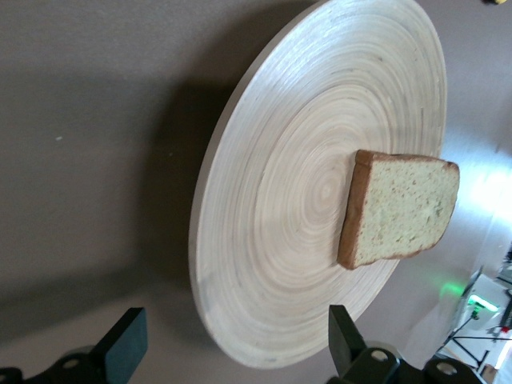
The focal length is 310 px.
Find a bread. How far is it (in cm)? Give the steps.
Pixel: (402, 195)
Opposite edges: (390, 258), (410, 155)
Apparent size = sqrt((410 - 390)**2 + (258 - 155)**2) = 105 px
Real size ~ 10.8 cm
Distance from the camera = focal length * real size / apparent size = 310 * 10.8 / 105 = 31.9 cm
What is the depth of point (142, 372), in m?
0.22
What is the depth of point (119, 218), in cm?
17.2
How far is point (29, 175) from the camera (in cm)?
13.8
